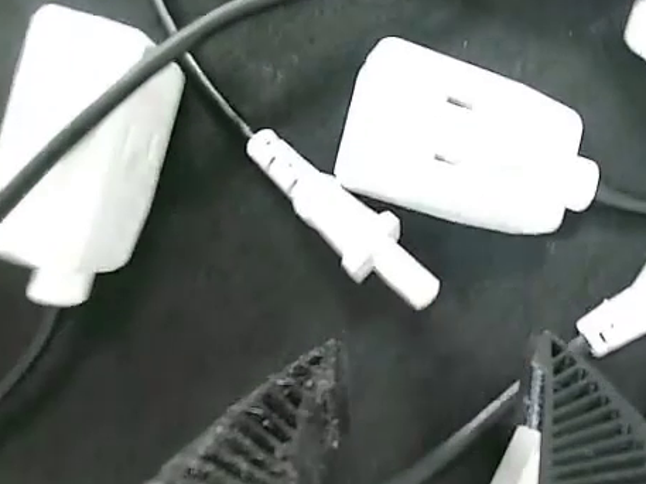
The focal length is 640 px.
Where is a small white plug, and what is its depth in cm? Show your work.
Position in the image: (363, 237)
Edges: (283, 140), (423, 307)
Apparent span = √((423 - 283)² + (307 - 140)²) = 218 px
Actual span ≈ 4.9 cm
Depth = focal length × actual span / apparent span = 640 × 4.9 / 218 = 14.4 cm
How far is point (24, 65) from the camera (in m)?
0.125
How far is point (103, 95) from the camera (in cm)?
12.1
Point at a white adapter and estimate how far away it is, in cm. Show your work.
Position in the image: (445, 139)
Edges: (351, 107), (597, 182)
Apparent span = √((597 - 351)² + (182 - 107)²) = 257 px
Actual span ≈ 5.8 cm
Depth = focal length × actual span / apparent span = 640 × 5.8 / 257 = 14.4 cm
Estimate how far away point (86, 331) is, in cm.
15.2
